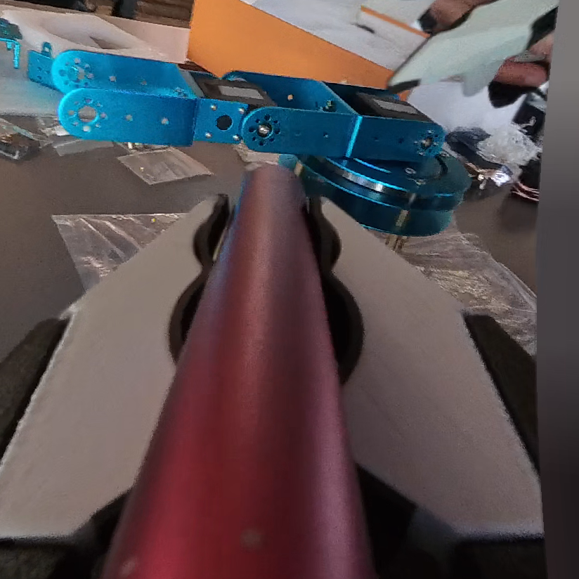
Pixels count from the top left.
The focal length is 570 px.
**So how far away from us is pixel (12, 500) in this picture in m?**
0.07 metres

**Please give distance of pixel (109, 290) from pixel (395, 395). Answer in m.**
0.05 metres

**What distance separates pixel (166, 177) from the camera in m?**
0.40 metres

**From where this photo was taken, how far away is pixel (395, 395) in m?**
0.08 metres

